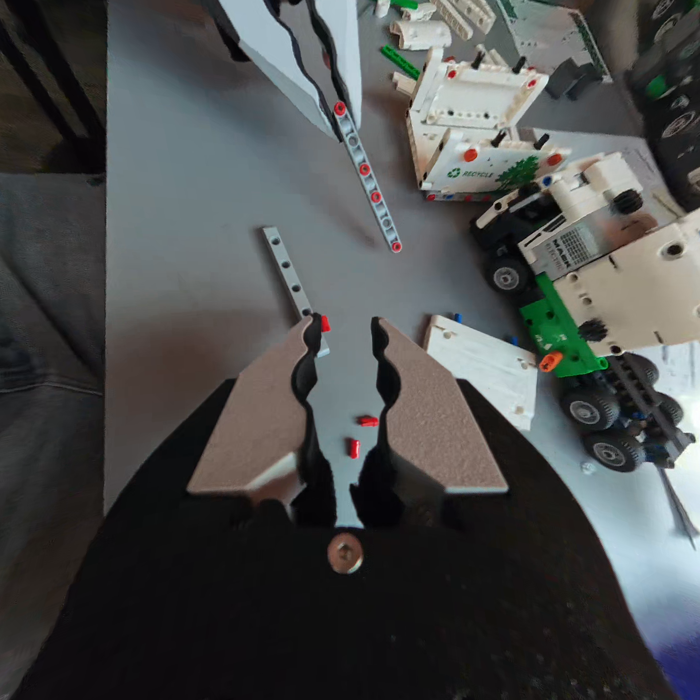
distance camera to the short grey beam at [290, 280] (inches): 6.9
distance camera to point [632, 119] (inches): 13.6
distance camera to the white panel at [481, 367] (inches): 7.9
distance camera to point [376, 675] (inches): 1.5
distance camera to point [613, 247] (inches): 6.4
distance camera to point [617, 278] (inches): 6.2
